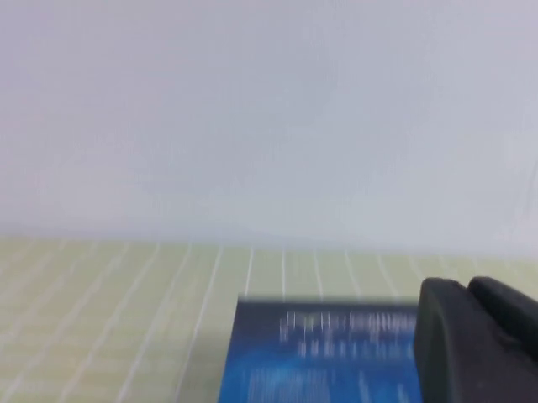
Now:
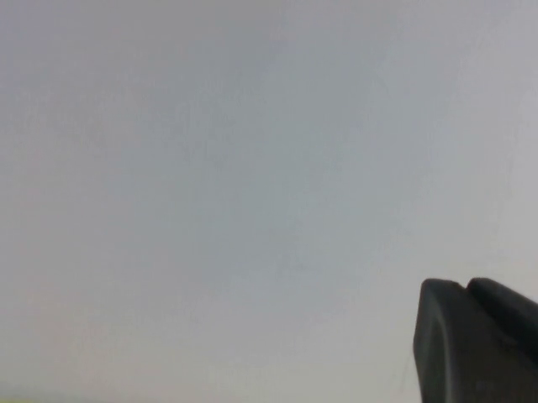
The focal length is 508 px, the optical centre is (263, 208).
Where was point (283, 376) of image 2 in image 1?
[401, 206]
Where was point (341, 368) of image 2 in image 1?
[459, 193]
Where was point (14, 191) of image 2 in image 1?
[134, 54]
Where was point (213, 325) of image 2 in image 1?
[329, 163]
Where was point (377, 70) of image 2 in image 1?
out of view
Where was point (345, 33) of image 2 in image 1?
out of view
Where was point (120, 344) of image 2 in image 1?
[247, 188]
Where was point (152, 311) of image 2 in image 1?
[271, 156]
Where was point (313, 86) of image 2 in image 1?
out of view
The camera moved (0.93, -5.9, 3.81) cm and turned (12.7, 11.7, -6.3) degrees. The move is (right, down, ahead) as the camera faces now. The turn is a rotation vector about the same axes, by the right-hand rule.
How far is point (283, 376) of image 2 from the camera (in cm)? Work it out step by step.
Same point in image 1: (401, 206)
Lens distortion: small
Corrected for the turn = (401, 206) rotated by (-12.7, -11.7, 6.3) degrees = (289, 328)
Disparity in y = 328 − 376 = -48 px
Pixels from centre = 328 − 208 = 120 px
Depth = (focal length × move down − pixels from centre × move ahead) ÷ disparity = (508 × (-5.9) − 120 × 3.81) ÷ (-48) = (-2997.2 − 457.2) ÷ (-48) = -3454.4 ÷ (-48) = 72.0 cm
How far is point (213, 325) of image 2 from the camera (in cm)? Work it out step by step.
Same point in image 1: (329, 163)
Lens distortion: small
Corrected for the turn = (329, 163) rotated by (-12.7, -11.7, 6.3) degrees = (223, 278)
Disparity in y = 278 − 325 = -47 px
Pixels from centre = 278 − 208 = 70 px
Depth = (focal length × move down − pixels from centre × move ahead) ÷ disparity = (508 × (-5.9) − 70 × 3.81) ÷ (-47) = (-2997.2 − 266.7) ÷ (-47) = -3263.9 ÷ (-47) = 69.4 cm
